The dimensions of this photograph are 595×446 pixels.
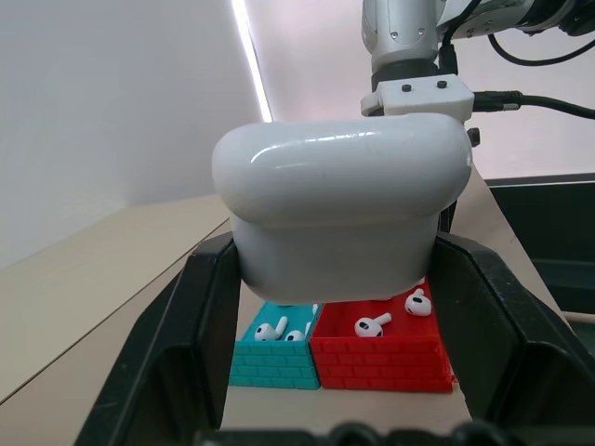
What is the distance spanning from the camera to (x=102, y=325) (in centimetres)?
32.0

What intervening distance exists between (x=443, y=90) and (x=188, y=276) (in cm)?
18.1

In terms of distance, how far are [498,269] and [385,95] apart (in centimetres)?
15.5

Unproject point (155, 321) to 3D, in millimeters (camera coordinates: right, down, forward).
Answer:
(-25, 17, 64)

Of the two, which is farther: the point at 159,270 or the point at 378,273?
the point at 159,270

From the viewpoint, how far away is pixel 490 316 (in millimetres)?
65

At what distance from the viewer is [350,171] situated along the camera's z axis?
7.2cm

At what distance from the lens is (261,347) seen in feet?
0.716

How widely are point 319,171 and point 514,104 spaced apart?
0.653ft

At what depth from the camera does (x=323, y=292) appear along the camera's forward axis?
9.4 centimetres

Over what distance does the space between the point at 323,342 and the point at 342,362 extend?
0.62 inches

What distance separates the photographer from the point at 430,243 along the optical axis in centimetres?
8.8

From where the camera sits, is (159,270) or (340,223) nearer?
(340,223)

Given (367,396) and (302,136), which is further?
(367,396)

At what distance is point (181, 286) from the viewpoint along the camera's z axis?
70 millimetres

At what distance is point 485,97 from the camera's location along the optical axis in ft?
0.696

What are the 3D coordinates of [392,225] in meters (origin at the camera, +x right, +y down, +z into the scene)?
(0.022, 0.000, 0.084)

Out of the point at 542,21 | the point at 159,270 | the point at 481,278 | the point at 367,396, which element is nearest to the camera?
the point at 481,278

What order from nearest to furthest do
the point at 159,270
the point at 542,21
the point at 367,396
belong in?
1. the point at 367,396
2. the point at 542,21
3. the point at 159,270

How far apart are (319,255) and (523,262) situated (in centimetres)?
25.4

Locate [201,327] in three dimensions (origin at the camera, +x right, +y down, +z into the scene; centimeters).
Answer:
(-1.6, 1.8, 6.3)

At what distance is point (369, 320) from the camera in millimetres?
245

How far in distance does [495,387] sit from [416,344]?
127mm
